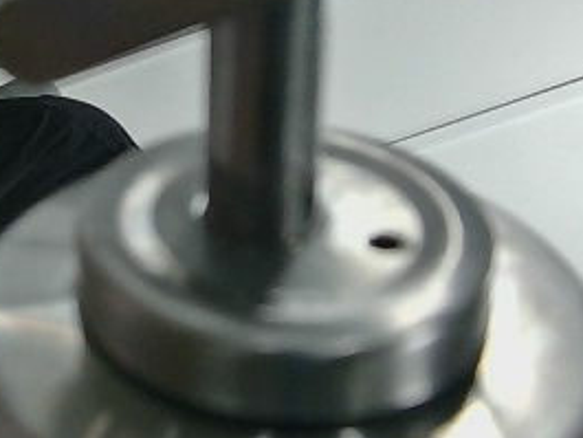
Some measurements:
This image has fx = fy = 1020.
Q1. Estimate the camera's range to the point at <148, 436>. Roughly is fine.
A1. 5 inches

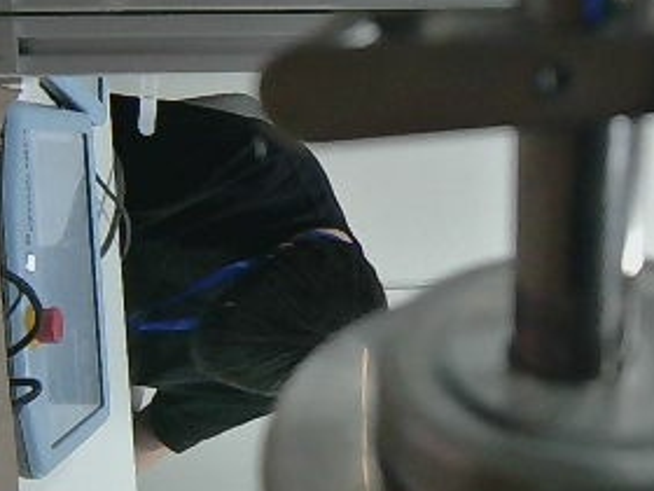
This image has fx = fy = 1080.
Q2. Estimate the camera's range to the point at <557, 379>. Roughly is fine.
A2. 6 inches

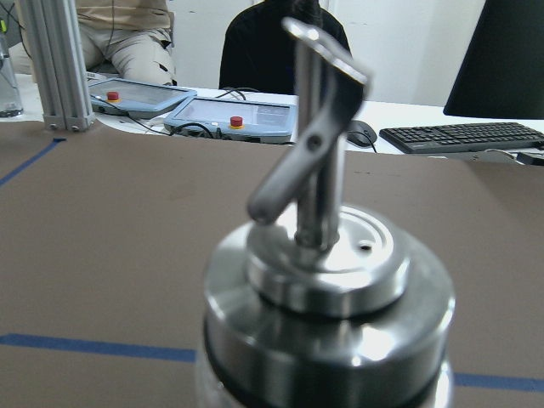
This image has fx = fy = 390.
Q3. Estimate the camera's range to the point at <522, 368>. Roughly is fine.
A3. 13 inches

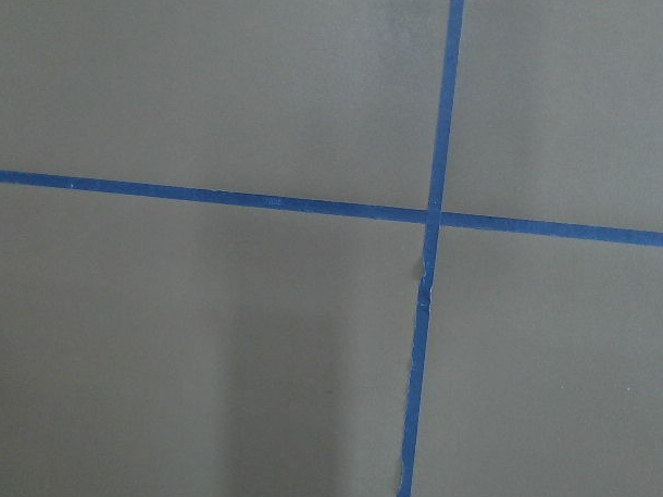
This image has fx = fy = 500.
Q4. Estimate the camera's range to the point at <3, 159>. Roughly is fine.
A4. 16 inches

